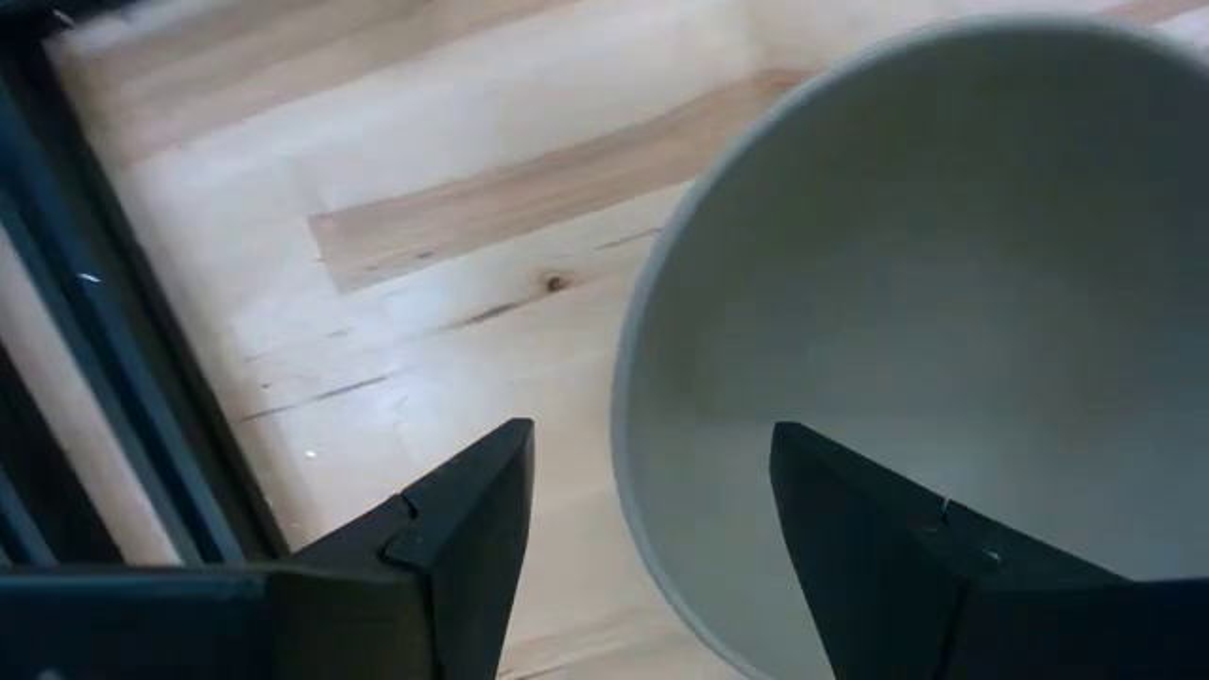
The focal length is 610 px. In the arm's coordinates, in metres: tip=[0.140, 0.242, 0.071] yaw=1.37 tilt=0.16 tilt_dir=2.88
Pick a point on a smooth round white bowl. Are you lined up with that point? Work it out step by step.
Smooth round white bowl: at (926, 280)
Where the gripper would land: (654, 412)
Offset right in the image ~ 0.079 m
Offset up in the image ~ 0.025 m
Image right, in the arm's axes = (cos(yaw), sin(yaw)) = (cos(1.37), sin(1.37)) = (0.199, 0.980)
Image up, in the arm's axes = (-sin(yaw), cos(yaw)) = (-0.980, 0.199)
Move = offset right * image right + offset up * image up = 0.079 * (0.199, 0.980) + 0.025 * (-0.980, 0.199) = (-0.009, 0.082) m
New position = tip + move = (0.140, 0.242) + (-0.009, 0.082) = (0.131, 0.324) m
Length of the move = sqrt((-0.009)**2 + 0.082**2) = 0.082 m
Lined up (within 0.02 m)? 0.082 >= 0.02, so no
